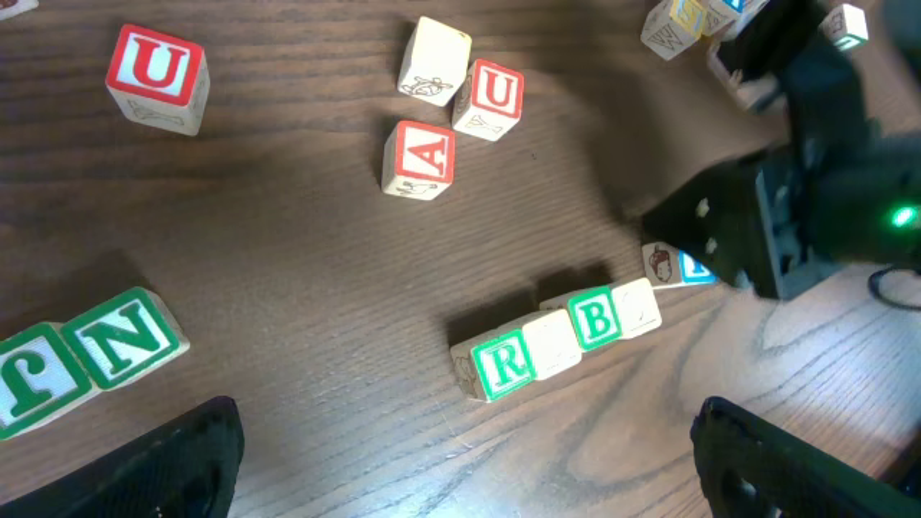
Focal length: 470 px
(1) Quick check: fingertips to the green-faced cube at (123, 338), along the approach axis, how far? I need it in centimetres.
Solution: For the fingertips to be even with the green-faced cube at (123, 338), the arm must advance 7.1 cm.
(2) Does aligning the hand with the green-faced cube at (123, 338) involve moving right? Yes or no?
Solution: no
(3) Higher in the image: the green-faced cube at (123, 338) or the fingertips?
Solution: The green-faced cube at (123, 338) is higher in the image.
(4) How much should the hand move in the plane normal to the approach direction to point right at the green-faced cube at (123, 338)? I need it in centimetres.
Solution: The sideways and vertical offset from the gripper's axis to the green-faced cube at (123, 338) is 12.7 cm to the left and 3.1 cm down.
